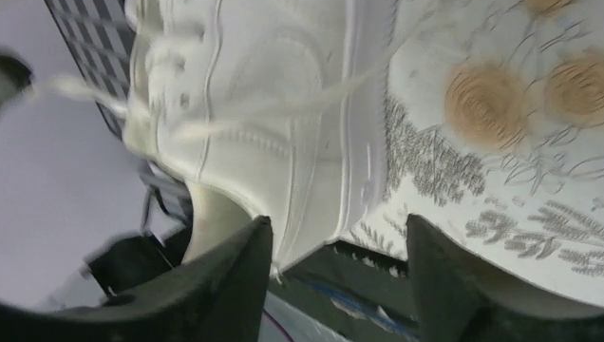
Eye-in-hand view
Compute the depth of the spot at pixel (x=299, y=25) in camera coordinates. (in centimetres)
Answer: 16.3
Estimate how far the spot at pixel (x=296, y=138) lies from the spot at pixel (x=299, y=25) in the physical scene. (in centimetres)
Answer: 4.8
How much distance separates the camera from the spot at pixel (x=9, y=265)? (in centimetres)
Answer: 69.6
